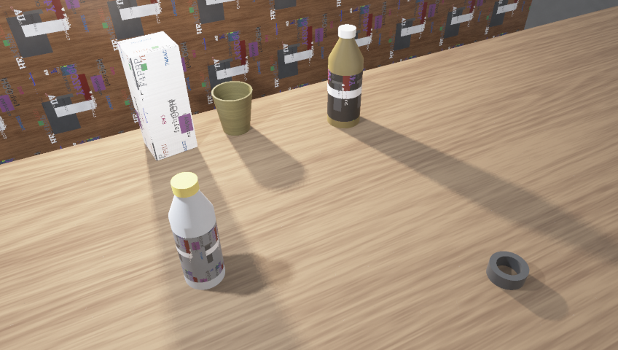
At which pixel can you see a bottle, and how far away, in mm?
[345,80], 845 mm

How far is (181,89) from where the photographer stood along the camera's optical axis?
786mm

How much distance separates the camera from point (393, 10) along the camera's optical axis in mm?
1427

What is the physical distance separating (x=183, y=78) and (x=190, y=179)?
29.7cm

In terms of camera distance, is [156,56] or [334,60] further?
[334,60]

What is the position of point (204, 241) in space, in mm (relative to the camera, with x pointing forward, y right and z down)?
(569, -125, 80)

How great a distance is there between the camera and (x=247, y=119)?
2.895ft

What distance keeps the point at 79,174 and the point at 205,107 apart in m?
0.551

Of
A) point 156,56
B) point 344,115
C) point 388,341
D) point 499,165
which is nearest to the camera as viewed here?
point 388,341

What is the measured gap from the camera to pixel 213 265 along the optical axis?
602 mm

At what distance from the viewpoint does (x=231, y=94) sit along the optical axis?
2.954 feet

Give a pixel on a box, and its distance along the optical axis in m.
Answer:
(159, 93), 0.769 m

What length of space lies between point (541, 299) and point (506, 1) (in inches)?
52.09

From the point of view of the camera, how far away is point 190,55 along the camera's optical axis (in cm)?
121.2

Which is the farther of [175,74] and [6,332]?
[175,74]

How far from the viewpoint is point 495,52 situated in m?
1.164

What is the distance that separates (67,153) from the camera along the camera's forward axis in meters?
0.854

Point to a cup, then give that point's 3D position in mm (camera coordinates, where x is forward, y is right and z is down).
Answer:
[234, 109], at (849, -133, -116)

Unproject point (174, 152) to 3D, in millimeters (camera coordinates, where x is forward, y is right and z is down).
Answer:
(844, -238, -41)

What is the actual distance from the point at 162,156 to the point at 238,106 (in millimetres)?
159
